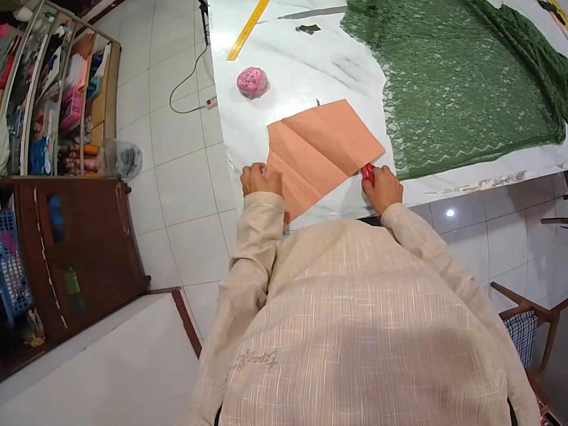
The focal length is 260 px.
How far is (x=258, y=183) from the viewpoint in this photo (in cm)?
52.5

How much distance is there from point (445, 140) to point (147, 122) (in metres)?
1.710

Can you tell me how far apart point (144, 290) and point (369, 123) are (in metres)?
1.706

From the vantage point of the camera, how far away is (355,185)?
58.6 centimetres

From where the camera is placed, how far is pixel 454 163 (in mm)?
550

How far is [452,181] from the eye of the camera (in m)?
0.552

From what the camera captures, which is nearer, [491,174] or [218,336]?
[218,336]

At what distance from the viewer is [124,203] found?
1.463 m

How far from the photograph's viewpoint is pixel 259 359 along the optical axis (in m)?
0.197

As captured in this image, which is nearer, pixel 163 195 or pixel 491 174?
pixel 491 174

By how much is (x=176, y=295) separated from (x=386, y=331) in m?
1.597

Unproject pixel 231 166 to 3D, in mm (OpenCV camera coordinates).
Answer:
(-133, -118, 627)

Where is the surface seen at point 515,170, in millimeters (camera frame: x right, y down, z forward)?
(670, -135, 509)

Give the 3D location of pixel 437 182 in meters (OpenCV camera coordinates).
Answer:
(0.385, -0.080, 0.558)

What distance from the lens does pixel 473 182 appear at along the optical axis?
0.543m

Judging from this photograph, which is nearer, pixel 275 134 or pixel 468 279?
pixel 468 279

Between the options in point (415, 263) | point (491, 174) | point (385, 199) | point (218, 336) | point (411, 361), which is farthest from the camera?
point (491, 174)

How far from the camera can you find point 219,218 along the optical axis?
145.4cm

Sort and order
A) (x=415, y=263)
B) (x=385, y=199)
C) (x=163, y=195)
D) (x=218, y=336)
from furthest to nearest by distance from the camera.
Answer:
(x=163, y=195) → (x=385, y=199) → (x=415, y=263) → (x=218, y=336)

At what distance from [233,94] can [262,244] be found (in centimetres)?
40.6

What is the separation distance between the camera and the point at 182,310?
151.0 cm

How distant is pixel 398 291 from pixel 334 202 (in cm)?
38.3

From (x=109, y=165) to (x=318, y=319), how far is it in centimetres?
169.1
